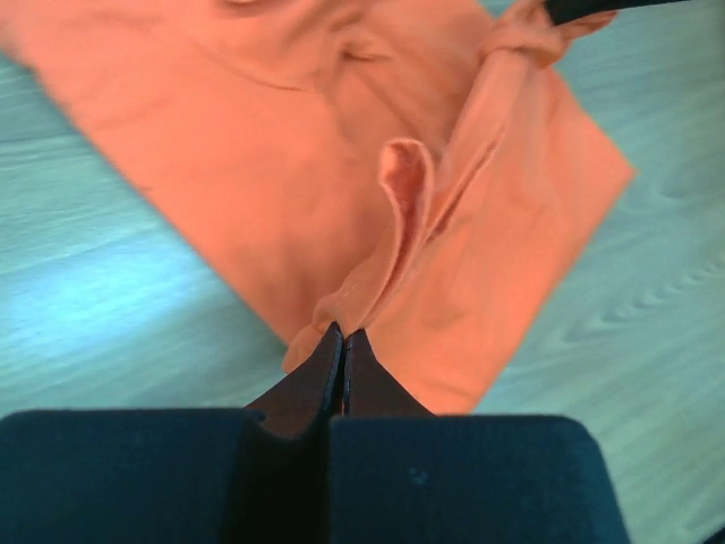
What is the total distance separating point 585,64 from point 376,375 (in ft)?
1.022

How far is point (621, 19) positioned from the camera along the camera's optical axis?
1.051 feet

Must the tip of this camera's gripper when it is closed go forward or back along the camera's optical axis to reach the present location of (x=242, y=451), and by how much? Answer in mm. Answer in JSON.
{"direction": "back", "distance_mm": 111}

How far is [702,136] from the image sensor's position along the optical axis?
34.1cm

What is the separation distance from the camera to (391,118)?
257mm

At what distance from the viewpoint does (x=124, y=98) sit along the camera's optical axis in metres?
0.221

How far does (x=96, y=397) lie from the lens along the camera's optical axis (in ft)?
0.699

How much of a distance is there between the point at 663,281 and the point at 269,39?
31.3 cm

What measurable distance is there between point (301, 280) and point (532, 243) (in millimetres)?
140

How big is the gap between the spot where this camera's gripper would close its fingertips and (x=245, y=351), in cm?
10.5

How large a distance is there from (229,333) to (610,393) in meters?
0.258

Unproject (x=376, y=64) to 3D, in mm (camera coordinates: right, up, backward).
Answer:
(6, 122, -253)

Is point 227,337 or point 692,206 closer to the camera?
point 227,337

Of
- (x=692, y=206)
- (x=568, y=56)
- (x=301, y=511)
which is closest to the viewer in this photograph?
(x=301, y=511)

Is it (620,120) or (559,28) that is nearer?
(559,28)

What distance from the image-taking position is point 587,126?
288 millimetres

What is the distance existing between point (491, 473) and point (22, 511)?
0.105 feet

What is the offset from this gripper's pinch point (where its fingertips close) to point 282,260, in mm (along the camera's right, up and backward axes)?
(-38, 28, -87)

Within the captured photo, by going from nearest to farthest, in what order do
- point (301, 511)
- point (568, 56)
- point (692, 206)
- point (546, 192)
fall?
point (301, 511), point (546, 192), point (568, 56), point (692, 206)

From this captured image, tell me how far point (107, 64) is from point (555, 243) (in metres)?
0.266

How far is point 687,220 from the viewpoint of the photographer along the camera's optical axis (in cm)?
33.3

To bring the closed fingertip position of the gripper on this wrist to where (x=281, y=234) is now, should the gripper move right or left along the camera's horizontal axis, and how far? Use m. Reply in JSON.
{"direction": "left", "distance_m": 0.038}

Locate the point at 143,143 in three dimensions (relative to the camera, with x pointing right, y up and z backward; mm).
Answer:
(-112, 68, -223)

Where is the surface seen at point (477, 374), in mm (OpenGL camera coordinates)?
(63, -55, -250)

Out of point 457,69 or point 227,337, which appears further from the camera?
point 457,69

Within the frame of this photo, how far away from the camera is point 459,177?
162 millimetres

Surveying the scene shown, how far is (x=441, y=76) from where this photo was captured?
25.6cm
